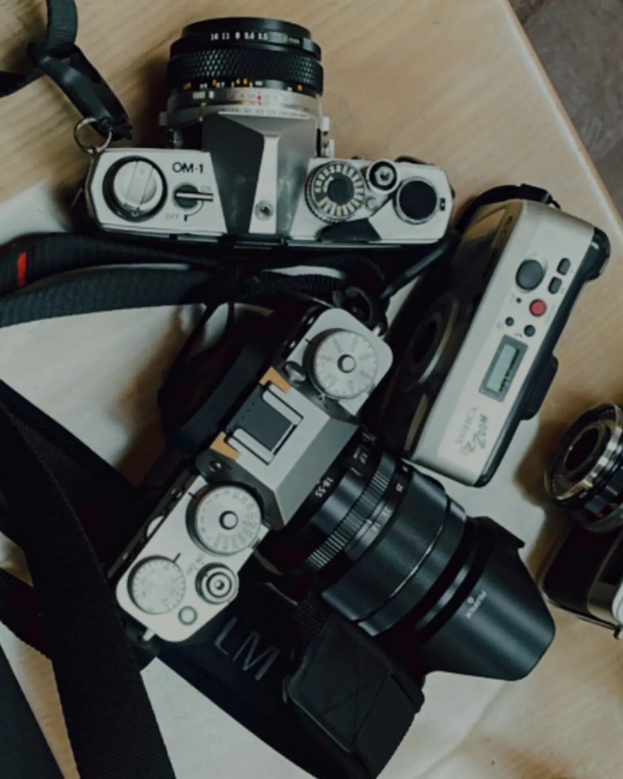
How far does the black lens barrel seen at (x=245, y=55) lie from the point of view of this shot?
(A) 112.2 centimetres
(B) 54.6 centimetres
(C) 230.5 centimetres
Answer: (B) 54.6 centimetres
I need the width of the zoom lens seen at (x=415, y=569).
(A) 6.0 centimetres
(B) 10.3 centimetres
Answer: (A) 6.0 centimetres
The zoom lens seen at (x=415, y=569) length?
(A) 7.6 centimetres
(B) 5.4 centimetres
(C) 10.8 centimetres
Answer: (C) 10.8 centimetres
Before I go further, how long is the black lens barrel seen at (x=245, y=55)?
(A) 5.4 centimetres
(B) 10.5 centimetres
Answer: (A) 5.4 centimetres
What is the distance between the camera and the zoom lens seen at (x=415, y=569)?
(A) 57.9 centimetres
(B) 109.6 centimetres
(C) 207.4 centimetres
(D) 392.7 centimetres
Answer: (A) 57.9 centimetres
